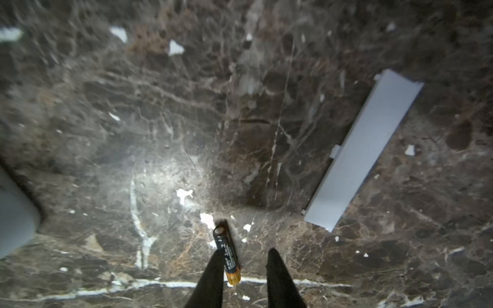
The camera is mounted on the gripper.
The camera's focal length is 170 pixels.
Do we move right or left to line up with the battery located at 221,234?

Left

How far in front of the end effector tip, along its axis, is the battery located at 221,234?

21 millimeters

